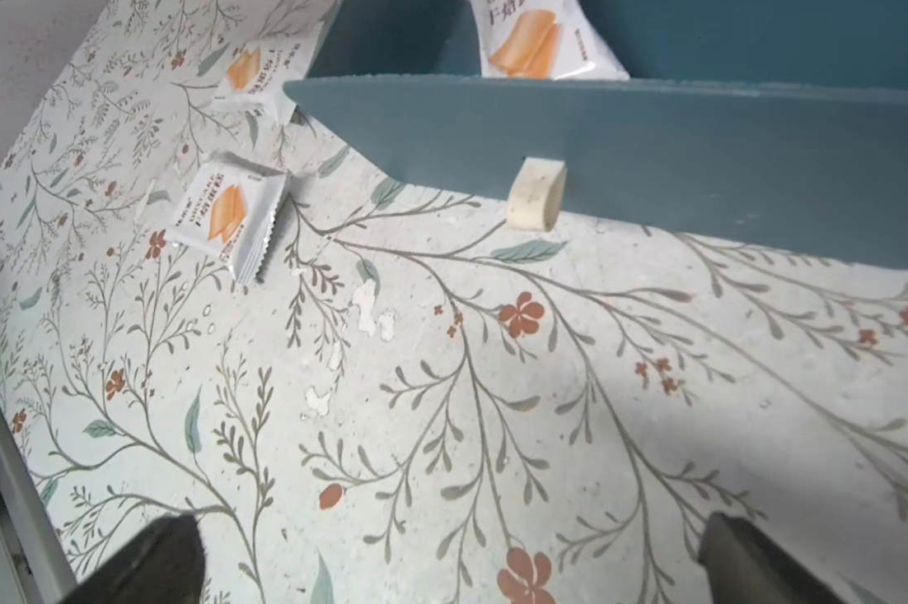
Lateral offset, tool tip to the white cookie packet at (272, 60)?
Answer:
left by 10.5 cm
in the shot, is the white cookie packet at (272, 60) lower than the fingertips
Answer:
no
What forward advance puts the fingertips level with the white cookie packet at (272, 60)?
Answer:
26.3 cm
